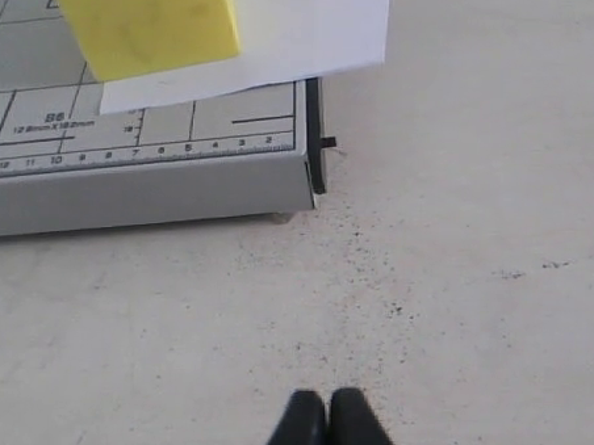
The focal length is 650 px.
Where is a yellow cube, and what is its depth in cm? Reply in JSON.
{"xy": [138, 24], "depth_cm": 24.9}
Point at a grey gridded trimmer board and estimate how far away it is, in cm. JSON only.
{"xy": [15, 155], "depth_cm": 24.7}
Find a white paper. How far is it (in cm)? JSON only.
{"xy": [308, 26], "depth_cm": 27.5}
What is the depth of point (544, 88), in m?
0.291
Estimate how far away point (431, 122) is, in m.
0.287
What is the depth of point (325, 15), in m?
0.284
